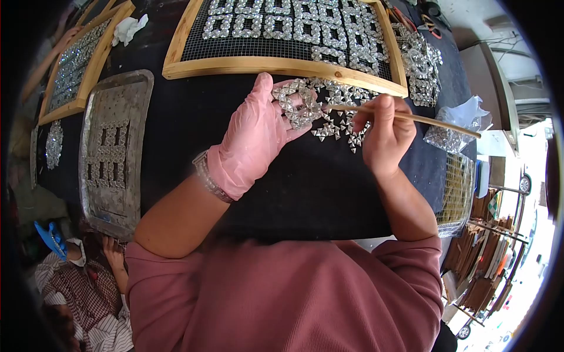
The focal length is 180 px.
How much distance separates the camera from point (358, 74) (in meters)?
0.24

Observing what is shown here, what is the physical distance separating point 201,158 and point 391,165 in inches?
8.79

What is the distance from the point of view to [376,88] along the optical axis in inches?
10.07

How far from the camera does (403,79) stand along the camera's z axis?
254mm

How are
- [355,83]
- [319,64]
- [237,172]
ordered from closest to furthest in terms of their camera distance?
[237,172], [319,64], [355,83]

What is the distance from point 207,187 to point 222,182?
19 millimetres

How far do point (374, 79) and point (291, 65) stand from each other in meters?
0.14

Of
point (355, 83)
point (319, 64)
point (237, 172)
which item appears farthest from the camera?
point (355, 83)

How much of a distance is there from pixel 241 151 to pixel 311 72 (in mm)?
179

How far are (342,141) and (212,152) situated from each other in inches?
7.76

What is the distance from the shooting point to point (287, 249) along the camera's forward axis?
25.6 cm

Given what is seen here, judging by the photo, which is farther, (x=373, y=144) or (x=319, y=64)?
(x=319, y=64)

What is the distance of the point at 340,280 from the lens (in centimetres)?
19.4

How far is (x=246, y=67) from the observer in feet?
0.72

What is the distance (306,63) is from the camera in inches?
9.03

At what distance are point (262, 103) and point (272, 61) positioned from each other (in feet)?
0.35

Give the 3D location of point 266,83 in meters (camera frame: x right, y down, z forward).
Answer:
(-0.018, -0.102, 0.172)

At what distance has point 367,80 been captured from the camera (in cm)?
24.5

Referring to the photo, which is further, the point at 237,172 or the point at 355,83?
the point at 355,83

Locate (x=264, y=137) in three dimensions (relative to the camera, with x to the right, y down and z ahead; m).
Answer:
(-0.021, -0.045, 0.188)

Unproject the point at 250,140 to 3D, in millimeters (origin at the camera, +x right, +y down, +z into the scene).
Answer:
(-32, -38, 170)

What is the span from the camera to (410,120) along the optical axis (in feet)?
0.51

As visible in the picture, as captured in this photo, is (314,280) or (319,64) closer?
(314,280)
